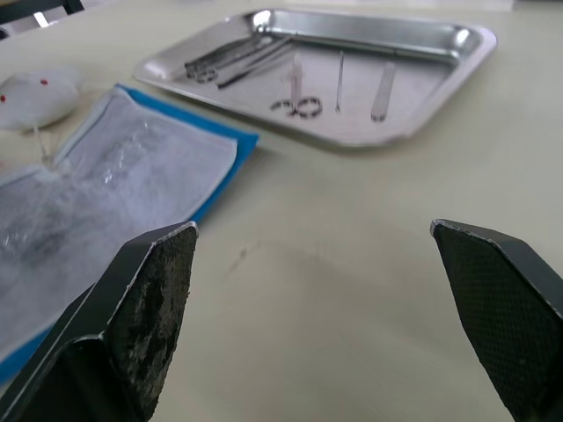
Q1. Tell me the distance from the viewpoint to the surface at (158, 105).
(1) 10.4 inches
(2) 16.1 inches
(3) 24.7 inches
A1. 1

Q2. What is the distance between the camera and the surface at (499, 272)?
(1) 0.7 inches
(2) 0.3 inches
(3) 1.3 inches
(4) 2.7 inches
A2. 4

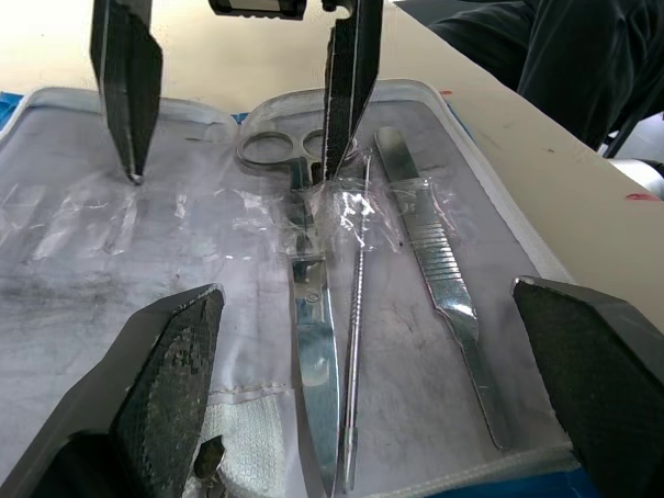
Q3. Tell me the distance from the viewpoint to the surface at (400, 307).
(1) 2.5 inches
(2) 4.2 inches
A3. 2

Q4. What is the distance between the camera and the surface at (438, 381)?
(1) 1.7 inches
(2) 3.6 inches
A4. 2

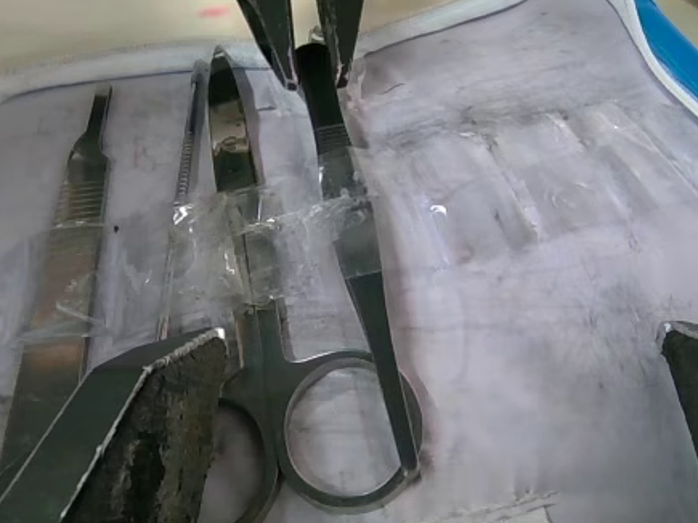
Q5. Tell me the distance from the viewpoint to the surface at (525, 244).
(1) 4.5 inches
(2) 9.0 inches
A5. 1

Q6. What is the distance between the camera and the surface at (159, 254)?
(1) 1.2 inches
(2) 0.6 inches
(3) 4.8 inches
(4) 2.4 inches
A6. 3

